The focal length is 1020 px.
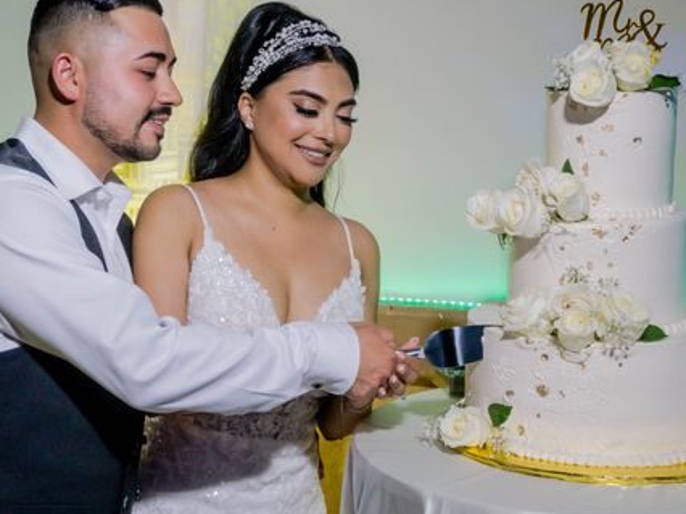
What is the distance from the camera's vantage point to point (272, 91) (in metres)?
2.49

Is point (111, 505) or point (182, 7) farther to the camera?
point (182, 7)

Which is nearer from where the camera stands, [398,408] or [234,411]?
[234,411]

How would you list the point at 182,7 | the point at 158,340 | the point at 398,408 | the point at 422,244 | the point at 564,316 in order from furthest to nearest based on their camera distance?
the point at 422,244 → the point at 182,7 → the point at 398,408 → the point at 564,316 → the point at 158,340

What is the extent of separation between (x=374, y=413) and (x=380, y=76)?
2.23 m

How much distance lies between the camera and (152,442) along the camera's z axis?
2455mm

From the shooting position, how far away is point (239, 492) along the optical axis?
7.78 feet

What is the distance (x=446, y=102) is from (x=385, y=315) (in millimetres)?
1011

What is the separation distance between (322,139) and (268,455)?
2.52 ft

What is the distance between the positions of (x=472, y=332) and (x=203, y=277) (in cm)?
66

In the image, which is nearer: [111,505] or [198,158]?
[111,505]

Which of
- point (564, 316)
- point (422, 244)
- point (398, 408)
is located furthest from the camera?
point (422, 244)

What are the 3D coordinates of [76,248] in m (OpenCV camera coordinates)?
(-0.50, -0.01, 1.88)

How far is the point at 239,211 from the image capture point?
2.53 m

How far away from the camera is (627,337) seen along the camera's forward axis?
7.50ft

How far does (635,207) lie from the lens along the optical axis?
2496mm

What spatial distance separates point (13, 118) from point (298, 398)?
125 inches

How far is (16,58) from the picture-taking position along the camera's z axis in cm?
502

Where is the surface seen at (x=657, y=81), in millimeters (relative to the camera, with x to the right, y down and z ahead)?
(765, -427, 2480)

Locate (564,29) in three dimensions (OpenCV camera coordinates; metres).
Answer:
(0.96, -0.99, 4.41)

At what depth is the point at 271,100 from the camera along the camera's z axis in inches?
98.1

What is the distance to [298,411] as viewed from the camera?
8.12 ft

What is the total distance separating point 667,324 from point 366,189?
2.43m
